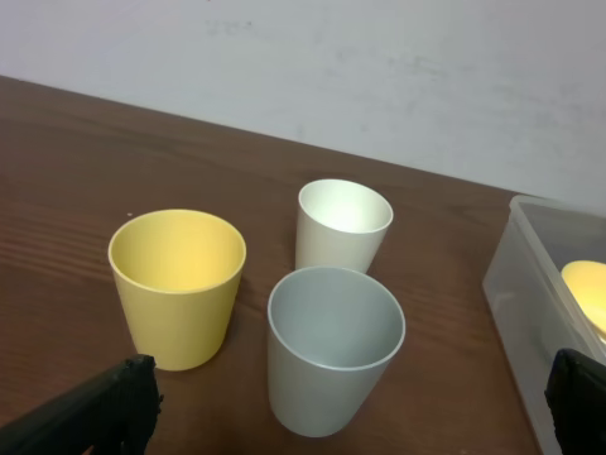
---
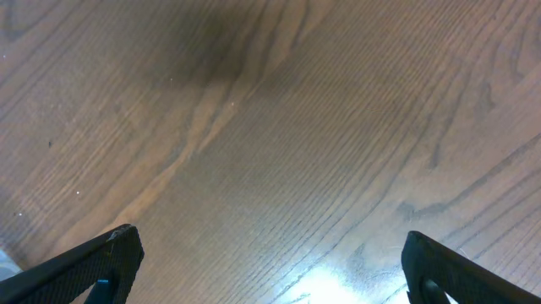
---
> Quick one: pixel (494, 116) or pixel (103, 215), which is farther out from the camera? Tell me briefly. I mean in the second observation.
Pixel (103, 215) is further away.
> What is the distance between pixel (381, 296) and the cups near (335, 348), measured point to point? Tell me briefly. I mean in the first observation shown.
Estimated: 6.3 cm.
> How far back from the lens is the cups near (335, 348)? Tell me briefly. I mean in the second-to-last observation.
Depth: 28.1 cm.
